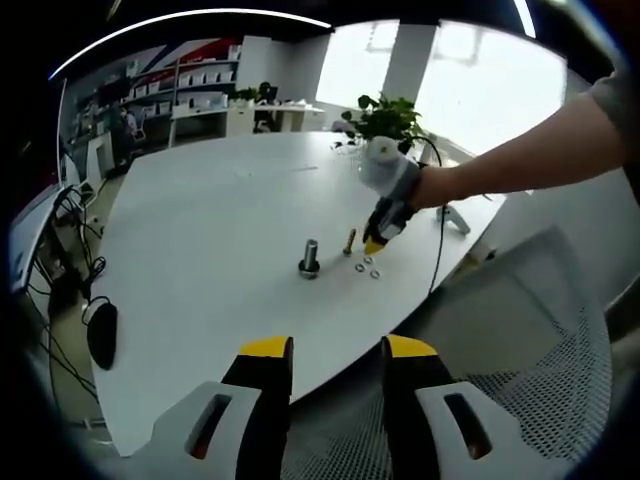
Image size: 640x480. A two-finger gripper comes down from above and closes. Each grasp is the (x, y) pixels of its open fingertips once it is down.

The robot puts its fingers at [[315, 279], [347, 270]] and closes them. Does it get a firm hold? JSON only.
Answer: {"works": false, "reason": "misses"}

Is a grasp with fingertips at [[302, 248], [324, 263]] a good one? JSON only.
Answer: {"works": true}

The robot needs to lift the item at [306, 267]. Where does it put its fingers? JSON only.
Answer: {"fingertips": [[291, 255], [327, 263]]}

